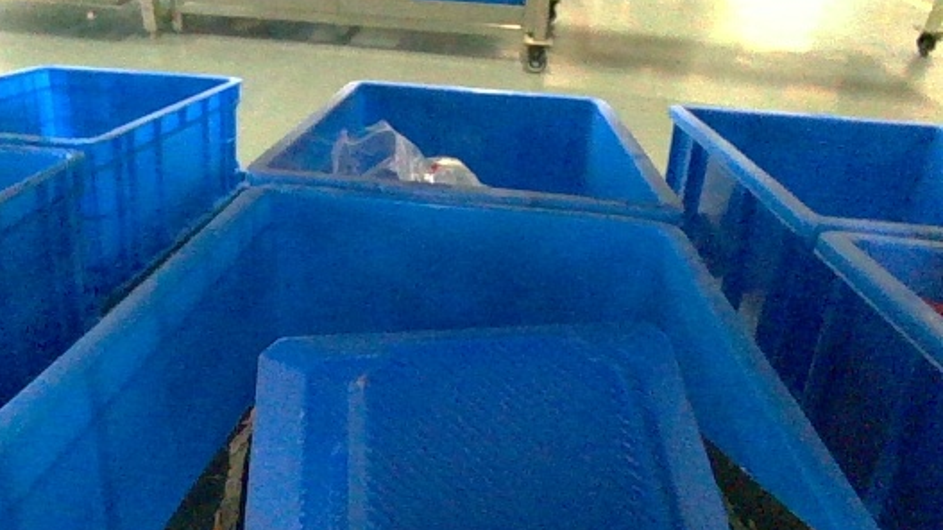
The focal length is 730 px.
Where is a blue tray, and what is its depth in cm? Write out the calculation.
Location: (487, 498)
Opposite edges: (247, 496), (720, 496)
Apparent size = 720 - 247 = 473 px
Actual size ~ 4.4 cm
Depth = focal length * actual size / apparent size = 730 * 4.4 / 473 = 6.8 cm
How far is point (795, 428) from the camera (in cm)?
29.7
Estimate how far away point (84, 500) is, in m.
0.32
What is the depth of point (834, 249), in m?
0.48
